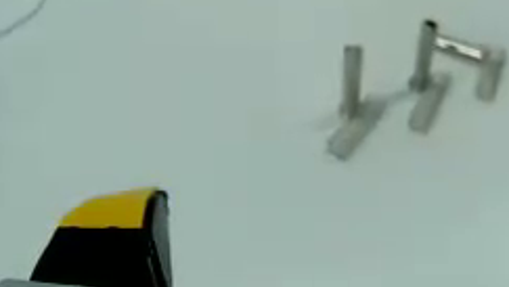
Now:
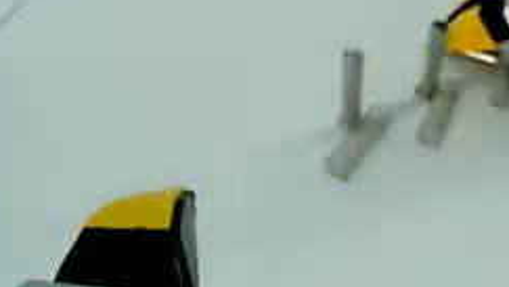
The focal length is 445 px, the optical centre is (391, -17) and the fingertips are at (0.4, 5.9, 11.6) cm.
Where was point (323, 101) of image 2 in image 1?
[324, 91]
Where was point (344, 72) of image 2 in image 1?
[344, 65]
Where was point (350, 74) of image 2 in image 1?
[350, 67]
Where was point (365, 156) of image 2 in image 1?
[362, 142]
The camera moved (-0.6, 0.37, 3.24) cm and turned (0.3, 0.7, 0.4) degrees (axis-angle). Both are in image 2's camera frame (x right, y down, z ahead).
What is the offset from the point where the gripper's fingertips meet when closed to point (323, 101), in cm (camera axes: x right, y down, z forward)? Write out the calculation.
Same point in image 1: (324, 91)
Lens distortion: small
With the camera's turn undone = (324, 91) rotated by (-0.3, -0.7, -0.4) degrees = (319, 94)
Shift in y = 94 - 101 = -7 px, too small to triangulate
Estimated depth ≈ 28.4 cm
Right of the camera ≈ -4.5 cm
Down from the camera ≈ 7.8 cm
Offset = (right, down, depth) - fingertips = (-4.5, 7.8, 28.4) - (0.4, 5.9, 11.6) = (-4.9, 1.9, 16.8) cm
Between the fingers? no
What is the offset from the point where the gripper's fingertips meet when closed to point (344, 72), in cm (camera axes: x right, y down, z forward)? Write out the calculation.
Same point in image 1: (344, 65)
Lens distortion: small
With the camera's turn undone = (344, 65) rotated by (-0.3, -0.7, -0.4) degrees = (339, 68)
Shift in x = 339 - 344 = -5 px, too small to triangulate
Estimated depth ≈ 24.1 cm
Right of the camera = (x - centre x) · depth / focal length = (344 - 391) · 24.1 / 445 = -2.5 cm
Down from the camera = (y - centre y) · depth / focal length = (72 - (-17)) · 24.1 / 445 = 4.8 cm
Offset = (right, down, depth) - fingertips = (-2.5, 4.8, 24.1) - (0.4, 5.9, 11.6) = (-2.9, -1.1, 12.5) cm
Between the fingers? no
